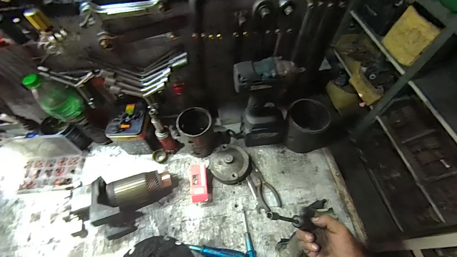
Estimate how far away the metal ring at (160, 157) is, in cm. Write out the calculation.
Opposite edges: (152, 156), (168, 156)
True span parallel to the image plane ≈ 5.0 cm
Span in the image = 168 - 152 = 16 px
Focal length ≈ 220 px
Distance from the camera = focal length · true span / span in the image = 220 · 5.0 / 16 = 68.8 cm
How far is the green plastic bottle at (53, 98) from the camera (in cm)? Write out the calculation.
Opposite edges: (22, 83), (85, 108)
True span parallel to the image plane ≈ 16.5 cm
Span in the image = √((85 - 22)² + (108 - 83)²) = 68 px
Distance from the camera = focal length · true span / span in the image = 220 · 16.5 / 68 = 53.4 cm
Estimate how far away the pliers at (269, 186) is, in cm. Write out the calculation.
Opposite edges: (252, 161), (281, 207)
True span parallel to the image plane ≈ 14.7 cm
Span in the image = √((281 - 252)² + (207 - 161)²) = 54 px
Distance from the camera = focal length · true span / span in the image = 220 · 14.7 / 54 = 59.9 cm
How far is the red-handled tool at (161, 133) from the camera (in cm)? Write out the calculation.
Opposite edges: (148, 111), (175, 152)
True span parallel to the image plane ≈ 13.5 cm
Span in the image = √((175 - 148)² + (152 - 111)²) = 49 px
Distance from the camera = focal length · true span / span in the image = 220 · 13.5 / 49 = 60.6 cm
